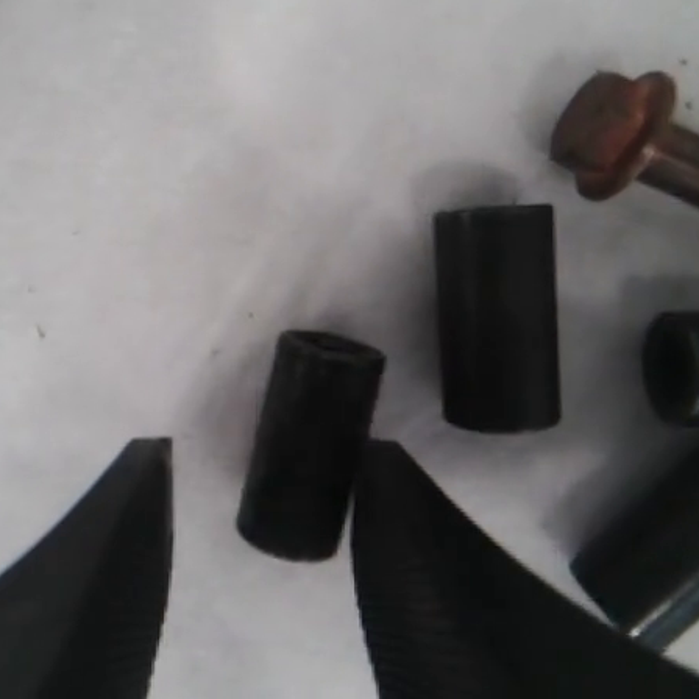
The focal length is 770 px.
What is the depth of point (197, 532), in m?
0.13
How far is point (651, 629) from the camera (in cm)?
11.4
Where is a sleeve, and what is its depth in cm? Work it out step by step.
Position in the image: (308, 442)
Edges: (254, 432), (360, 459)
Apparent size = sqrt((360 - 254)^2 + (459 - 432)^2) = 109 px
Real size ≈ 1.6 cm
Distance from the camera = focal length * real size / apparent size = 770 * 1.6 / 109 = 11.3 cm
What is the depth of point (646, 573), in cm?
11.5
